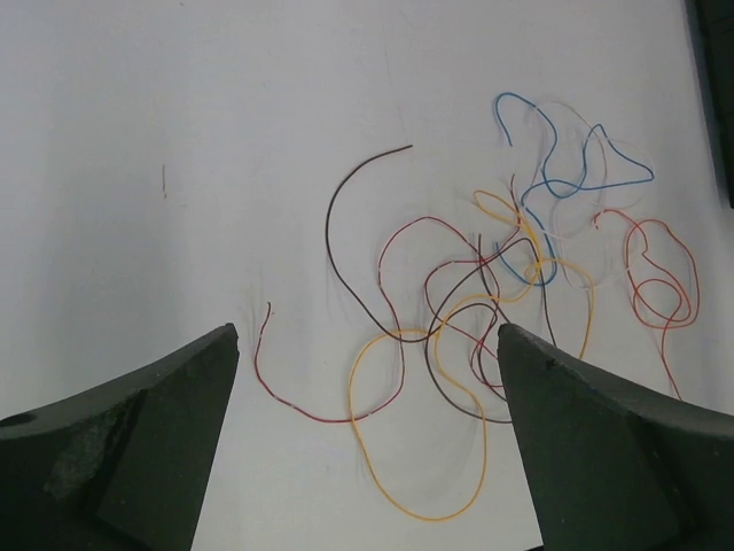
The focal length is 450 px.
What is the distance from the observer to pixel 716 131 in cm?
57.6

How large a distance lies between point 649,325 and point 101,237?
52.2 cm

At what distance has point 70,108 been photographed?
304 mm

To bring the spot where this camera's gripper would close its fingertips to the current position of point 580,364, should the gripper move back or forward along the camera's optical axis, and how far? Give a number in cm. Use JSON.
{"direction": "back", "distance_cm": 4.7}

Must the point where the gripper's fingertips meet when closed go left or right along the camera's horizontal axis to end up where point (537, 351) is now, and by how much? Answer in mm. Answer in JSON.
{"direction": "right", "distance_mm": 45}

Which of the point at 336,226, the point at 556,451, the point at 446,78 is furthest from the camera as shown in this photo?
the point at 446,78

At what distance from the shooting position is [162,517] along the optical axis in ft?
0.315

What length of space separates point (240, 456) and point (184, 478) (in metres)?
0.226

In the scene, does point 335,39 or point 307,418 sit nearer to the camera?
point 307,418

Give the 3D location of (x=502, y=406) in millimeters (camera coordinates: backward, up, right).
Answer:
(-400, -114, 118)

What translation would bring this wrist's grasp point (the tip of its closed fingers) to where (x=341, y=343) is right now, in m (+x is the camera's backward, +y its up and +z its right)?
(-0.203, -0.033, -0.021)

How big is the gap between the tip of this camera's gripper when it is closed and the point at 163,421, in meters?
0.070

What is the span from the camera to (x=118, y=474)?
8.0cm

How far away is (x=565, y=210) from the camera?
18.11 inches

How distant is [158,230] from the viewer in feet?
1.031

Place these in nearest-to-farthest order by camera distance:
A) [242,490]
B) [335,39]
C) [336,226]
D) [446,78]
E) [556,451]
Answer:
[556,451] → [242,490] → [336,226] → [335,39] → [446,78]

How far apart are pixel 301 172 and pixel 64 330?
0.650 feet

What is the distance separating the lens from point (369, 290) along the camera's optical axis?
0.368m

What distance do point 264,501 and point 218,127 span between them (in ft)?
0.907

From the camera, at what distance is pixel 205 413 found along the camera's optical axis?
121 mm

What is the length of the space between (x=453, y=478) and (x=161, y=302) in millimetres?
269

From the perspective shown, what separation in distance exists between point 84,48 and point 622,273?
524mm

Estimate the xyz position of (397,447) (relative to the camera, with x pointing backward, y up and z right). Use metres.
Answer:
(-0.357, -0.134, 0.021)

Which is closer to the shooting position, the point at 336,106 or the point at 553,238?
the point at 336,106

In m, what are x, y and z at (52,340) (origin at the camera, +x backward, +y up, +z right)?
(-0.282, -0.039, -0.202)

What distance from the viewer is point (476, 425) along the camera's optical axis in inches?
15.24
